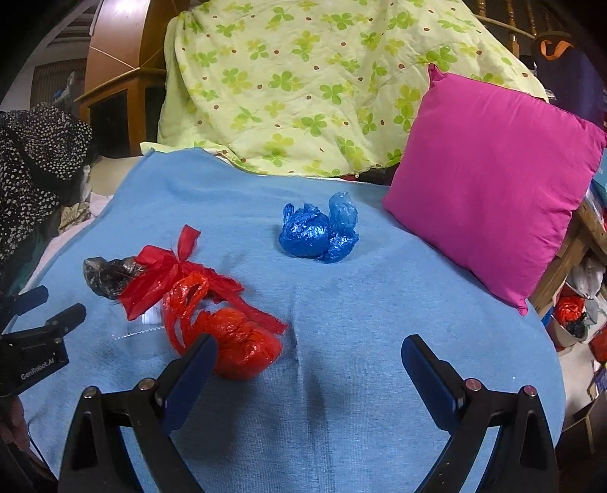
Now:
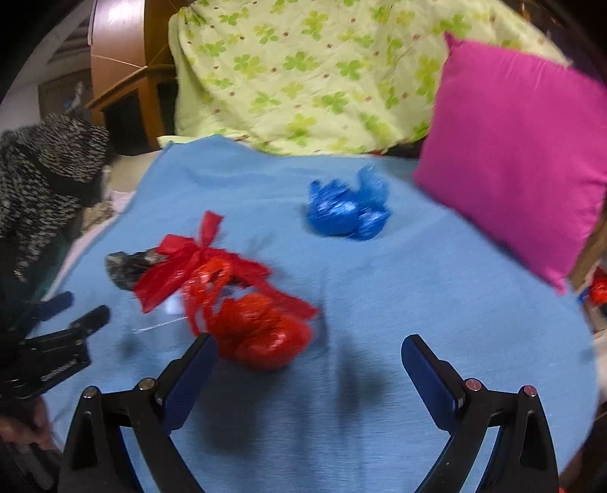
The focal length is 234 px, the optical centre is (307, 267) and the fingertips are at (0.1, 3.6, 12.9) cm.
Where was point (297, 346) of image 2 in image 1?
[267, 358]
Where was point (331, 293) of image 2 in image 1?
[300, 310]
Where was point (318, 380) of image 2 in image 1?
[287, 390]
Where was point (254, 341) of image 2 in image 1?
[229, 352]
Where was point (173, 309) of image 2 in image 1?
[151, 318]
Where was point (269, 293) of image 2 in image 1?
[241, 308]
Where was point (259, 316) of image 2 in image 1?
[234, 329]
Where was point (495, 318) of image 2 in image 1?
[456, 336]
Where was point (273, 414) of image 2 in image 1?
[246, 420]
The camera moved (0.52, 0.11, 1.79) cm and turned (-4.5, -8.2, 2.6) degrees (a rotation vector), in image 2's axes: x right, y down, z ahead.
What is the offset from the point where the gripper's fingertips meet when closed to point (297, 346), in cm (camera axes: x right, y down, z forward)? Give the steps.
In image 1: (267, 358)
Lens distortion: too large to triangulate
Depth ≈ 16.3 cm
Right of the camera ≈ -0.7 cm
Down from the camera ≈ 5.7 cm
Offset = (right, down, depth) - fingertips = (-0.7, 5.7, 16.3) - (0.1, 3.6, 12.9) = (-0.8, 2.1, 3.4) cm
Between the fingers? no
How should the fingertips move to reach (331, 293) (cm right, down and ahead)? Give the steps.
In image 1: (300, 310)
Lens distortion: small
Without the rotation = (300, 310) rotated by (4.5, 8.2, -2.6) degrees = (335, 291)
Shift in x = 335 - 331 = 4 px, too small to triangulate
Depth ≈ 23.4 cm
Right of the camera = (x - centre x) × depth / focal length = (331 - 307) × 23.4 / 234 = 2.4 cm
Down from the camera = (y - centre y) × depth / focal length = (293 - 267) × 23.4 / 234 = 2.6 cm
Offset = (right, down, depth) - fingertips = (2.4, 2.6, 23.4) - (0.1, 3.6, 12.9) = (2.3, -1.0, 10.5) cm
Between the fingers? no
